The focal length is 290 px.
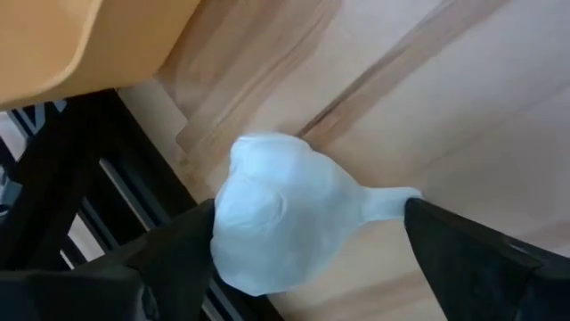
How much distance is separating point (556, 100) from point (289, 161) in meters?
0.086

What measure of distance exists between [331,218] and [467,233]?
42 millimetres

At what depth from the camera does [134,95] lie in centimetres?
17.0

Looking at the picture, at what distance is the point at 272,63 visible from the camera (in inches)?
5.02

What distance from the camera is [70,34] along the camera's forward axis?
157 millimetres

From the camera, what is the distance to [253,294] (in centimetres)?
10.1

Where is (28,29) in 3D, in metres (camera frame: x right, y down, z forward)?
(-0.131, -0.067, 0.144)

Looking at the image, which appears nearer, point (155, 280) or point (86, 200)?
point (155, 280)

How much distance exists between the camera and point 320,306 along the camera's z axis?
0.503 feet

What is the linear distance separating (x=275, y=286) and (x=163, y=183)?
9.4 cm

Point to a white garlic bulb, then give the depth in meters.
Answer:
[277,209], 0.094 meters

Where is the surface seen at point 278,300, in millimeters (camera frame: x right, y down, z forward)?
(-5, 78, 165)

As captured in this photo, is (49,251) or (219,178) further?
(219,178)

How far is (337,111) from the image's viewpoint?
4.74 inches

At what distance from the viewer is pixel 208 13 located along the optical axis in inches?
5.22

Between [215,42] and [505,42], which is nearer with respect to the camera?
[505,42]

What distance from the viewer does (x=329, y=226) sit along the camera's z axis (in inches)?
4.10

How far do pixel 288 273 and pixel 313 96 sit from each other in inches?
2.81
